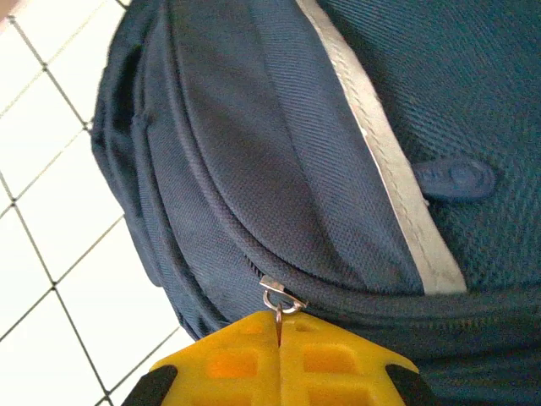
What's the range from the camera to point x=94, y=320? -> about 9.9in
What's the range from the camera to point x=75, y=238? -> about 10.8in
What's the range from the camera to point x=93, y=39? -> about 12.7in
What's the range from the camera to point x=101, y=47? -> about 12.4in
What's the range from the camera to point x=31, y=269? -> about 11.2in
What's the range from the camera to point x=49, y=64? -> about 13.2in
